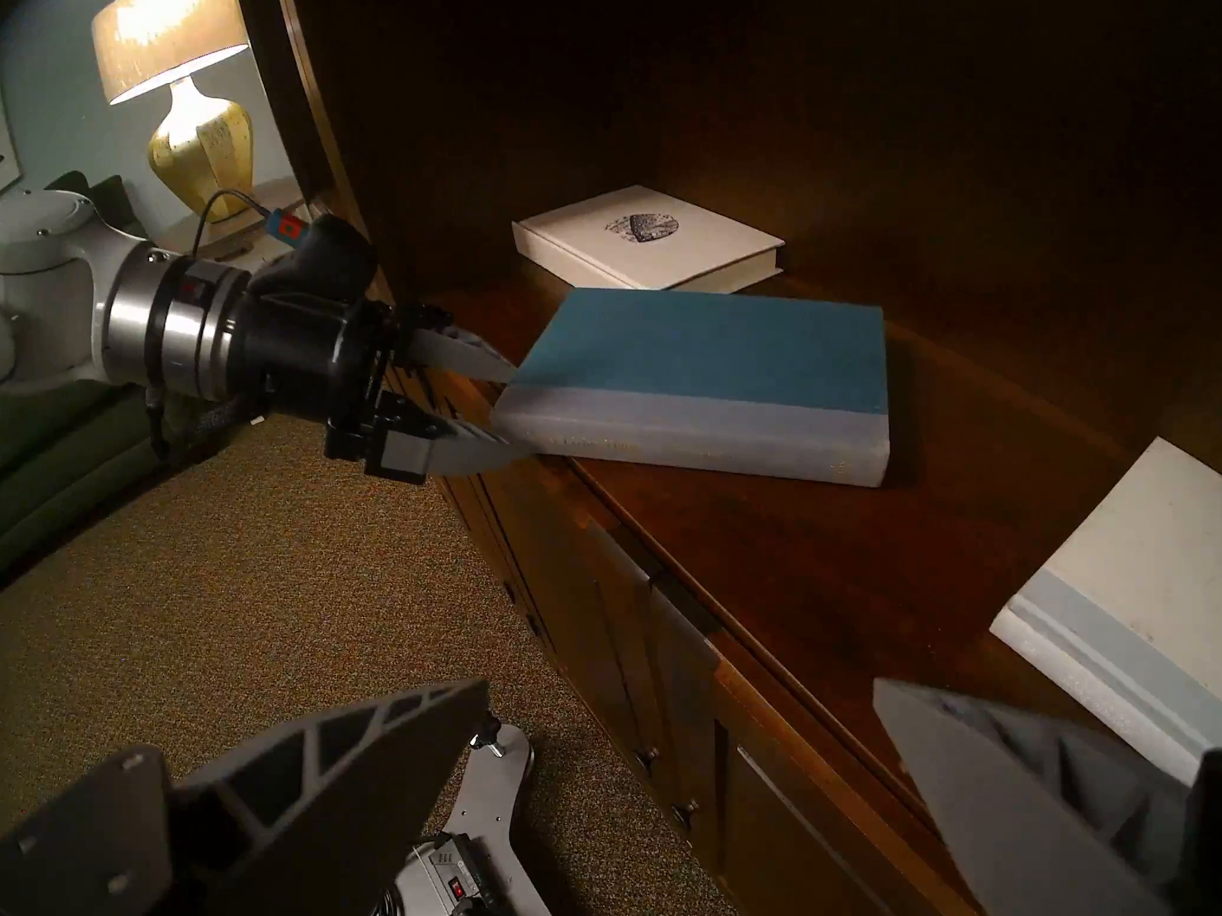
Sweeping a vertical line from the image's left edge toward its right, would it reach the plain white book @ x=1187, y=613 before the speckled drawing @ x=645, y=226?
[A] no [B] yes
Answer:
A
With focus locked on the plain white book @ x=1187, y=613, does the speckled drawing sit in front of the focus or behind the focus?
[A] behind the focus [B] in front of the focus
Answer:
A
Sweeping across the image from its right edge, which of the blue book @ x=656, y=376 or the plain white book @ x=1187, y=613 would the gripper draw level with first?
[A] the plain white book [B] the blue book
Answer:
A
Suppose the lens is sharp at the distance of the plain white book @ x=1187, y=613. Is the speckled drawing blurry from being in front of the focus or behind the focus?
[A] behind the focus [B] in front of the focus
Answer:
A
